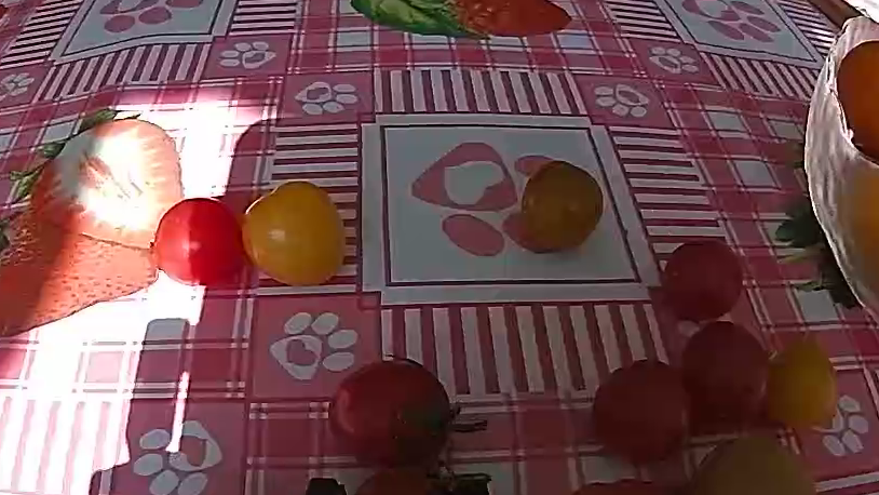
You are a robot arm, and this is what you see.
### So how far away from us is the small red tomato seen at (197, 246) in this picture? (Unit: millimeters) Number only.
148

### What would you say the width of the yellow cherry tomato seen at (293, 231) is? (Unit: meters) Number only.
0.023

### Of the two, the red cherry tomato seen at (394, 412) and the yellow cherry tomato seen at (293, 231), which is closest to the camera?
red cherry tomato

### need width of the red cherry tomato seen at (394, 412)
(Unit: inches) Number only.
0.9

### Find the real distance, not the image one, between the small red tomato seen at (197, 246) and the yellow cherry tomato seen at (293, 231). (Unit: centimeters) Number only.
2.3

